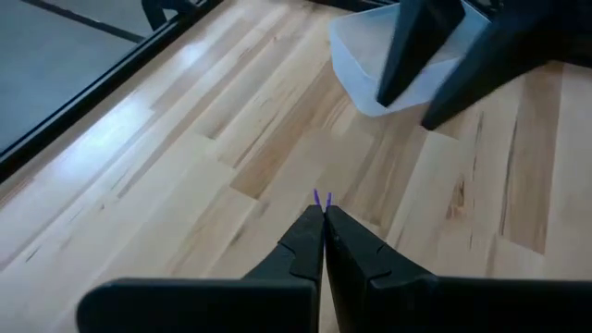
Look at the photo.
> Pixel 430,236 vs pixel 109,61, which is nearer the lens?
pixel 430,236
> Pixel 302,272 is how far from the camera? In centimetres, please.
6
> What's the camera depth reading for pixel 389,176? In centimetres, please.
33
